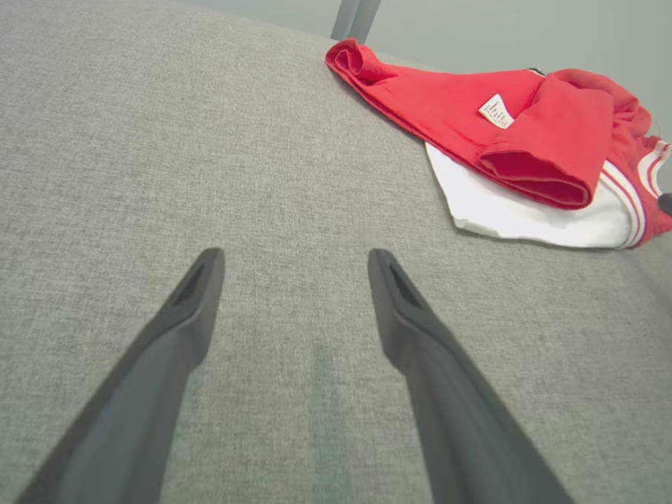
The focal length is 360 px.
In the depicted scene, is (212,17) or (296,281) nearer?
(296,281)

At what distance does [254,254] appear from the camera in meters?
0.14

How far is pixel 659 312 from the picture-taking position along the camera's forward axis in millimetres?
222

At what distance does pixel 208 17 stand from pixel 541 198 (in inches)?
10.71

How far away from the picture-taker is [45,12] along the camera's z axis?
0.20 meters

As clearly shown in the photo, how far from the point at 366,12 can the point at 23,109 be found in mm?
626

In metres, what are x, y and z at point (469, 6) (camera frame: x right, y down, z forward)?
(0.233, -0.430, 0.649)

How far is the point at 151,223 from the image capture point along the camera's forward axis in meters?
0.14

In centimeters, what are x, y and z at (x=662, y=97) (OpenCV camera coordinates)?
(71.4, -33.9, 85.3)

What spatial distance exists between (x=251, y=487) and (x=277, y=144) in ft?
0.50

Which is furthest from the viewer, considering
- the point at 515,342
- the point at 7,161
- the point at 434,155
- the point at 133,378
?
the point at 434,155

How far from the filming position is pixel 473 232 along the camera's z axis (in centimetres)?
20.0

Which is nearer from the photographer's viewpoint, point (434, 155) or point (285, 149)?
point (285, 149)

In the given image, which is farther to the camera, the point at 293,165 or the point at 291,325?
the point at 293,165

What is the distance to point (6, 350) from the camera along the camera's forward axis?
0.310 feet

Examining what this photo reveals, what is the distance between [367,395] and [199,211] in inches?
3.79

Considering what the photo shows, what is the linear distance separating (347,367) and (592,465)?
0.336ft

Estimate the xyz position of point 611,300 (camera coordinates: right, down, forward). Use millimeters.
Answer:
(146, 26, 210)

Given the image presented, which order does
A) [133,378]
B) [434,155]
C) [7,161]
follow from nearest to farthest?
[133,378] < [7,161] < [434,155]

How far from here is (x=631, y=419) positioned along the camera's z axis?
0.17 meters

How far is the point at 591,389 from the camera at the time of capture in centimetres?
16.9

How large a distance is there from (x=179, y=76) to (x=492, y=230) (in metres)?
0.20

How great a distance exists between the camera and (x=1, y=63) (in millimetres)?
159
